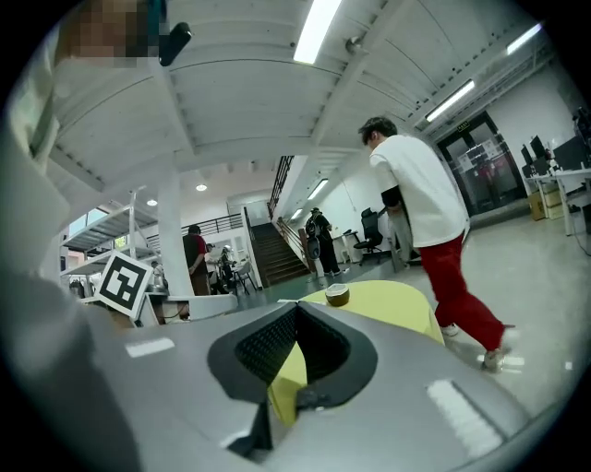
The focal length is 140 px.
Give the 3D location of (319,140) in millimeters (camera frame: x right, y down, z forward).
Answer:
(403, -1628, 2157)

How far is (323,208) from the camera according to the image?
4693 millimetres

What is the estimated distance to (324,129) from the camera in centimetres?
191.8

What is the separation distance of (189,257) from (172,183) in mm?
1116

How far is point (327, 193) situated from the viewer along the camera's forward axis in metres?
4.30

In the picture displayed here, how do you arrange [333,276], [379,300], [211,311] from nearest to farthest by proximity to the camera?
1. [211,311]
2. [379,300]
3. [333,276]

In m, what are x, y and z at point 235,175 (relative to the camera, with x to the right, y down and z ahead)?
(-3.412, -3.205, 7.009)

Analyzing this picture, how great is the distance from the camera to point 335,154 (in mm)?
2956

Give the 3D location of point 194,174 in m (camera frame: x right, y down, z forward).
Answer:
(-4.860, -2.799, 5.458)

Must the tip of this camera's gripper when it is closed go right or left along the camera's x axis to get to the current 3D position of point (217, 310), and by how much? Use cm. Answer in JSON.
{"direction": "left", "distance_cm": 9.9}

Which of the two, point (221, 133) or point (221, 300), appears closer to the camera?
point (221, 300)

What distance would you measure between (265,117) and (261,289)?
11.391ft

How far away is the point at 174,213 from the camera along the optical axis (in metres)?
1.50

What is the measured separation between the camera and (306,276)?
3.44 m

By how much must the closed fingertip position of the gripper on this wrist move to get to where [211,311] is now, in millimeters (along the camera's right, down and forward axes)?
(-105, 50, 47)

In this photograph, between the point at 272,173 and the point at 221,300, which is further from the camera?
the point at 272,173

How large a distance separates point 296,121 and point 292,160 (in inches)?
63.19

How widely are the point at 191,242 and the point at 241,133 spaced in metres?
1.84

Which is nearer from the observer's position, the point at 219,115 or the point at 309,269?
the point at 219,115

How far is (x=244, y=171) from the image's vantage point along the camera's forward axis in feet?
23.39

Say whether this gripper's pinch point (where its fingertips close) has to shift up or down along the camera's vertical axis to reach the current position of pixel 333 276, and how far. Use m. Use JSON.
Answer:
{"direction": "down", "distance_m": 0.789}

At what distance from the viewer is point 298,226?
5829mm

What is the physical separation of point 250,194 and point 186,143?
19.644ft

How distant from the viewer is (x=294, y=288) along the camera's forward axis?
268.8 centimetres

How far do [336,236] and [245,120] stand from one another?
145.09 inches

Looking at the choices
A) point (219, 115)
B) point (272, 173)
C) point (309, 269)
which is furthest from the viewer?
point (272, 173)

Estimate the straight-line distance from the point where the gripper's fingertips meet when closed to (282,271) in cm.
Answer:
389.9
